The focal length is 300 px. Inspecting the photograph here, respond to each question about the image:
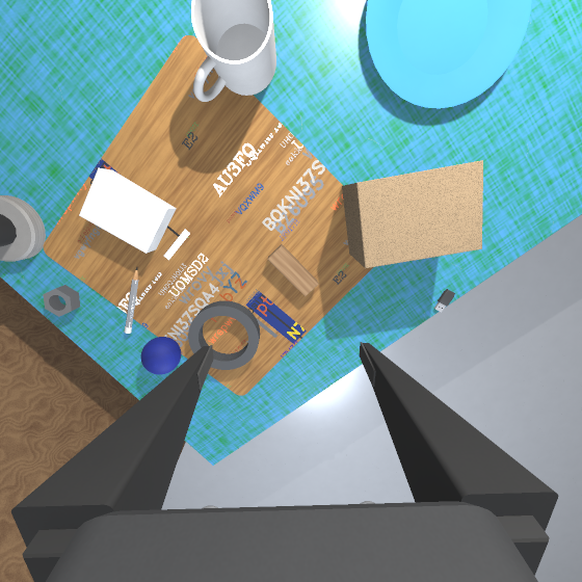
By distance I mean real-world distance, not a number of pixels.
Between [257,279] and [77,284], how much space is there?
27.3 cm

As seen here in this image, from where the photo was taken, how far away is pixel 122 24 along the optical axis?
36.7 cm

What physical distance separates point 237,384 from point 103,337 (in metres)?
0.227

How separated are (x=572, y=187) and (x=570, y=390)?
1474 mm

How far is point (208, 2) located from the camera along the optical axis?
304 mm

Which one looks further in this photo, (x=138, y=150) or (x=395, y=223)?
(x=138, y=150)

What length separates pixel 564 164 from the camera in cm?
41.8

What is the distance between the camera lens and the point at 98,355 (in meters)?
0.497

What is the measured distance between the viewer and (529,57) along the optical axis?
381 millimetres

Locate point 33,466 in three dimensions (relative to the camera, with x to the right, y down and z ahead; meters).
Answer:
(-0.406, 0.276, 0.481)

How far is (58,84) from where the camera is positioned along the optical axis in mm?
385

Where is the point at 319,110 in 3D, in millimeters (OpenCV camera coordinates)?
(37, -234, 396)

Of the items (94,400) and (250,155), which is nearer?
(250,155)

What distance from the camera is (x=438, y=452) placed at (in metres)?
0.086

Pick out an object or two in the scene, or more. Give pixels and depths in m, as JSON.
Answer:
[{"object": "box", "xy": [415, 215], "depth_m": 0.340}, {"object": "plug", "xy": [444, 299], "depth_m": 0.466}, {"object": "mug", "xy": [235, 41], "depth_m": 0.369}, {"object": "pencil", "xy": [132, 302], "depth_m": 0.460}, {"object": "ball", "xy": [161, 355], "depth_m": 0.439}, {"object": "block", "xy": [292, 270], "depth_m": 0.433}]

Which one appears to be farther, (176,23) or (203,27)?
(176,23)

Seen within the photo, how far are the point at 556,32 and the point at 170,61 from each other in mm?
476

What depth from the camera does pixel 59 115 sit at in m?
0.395
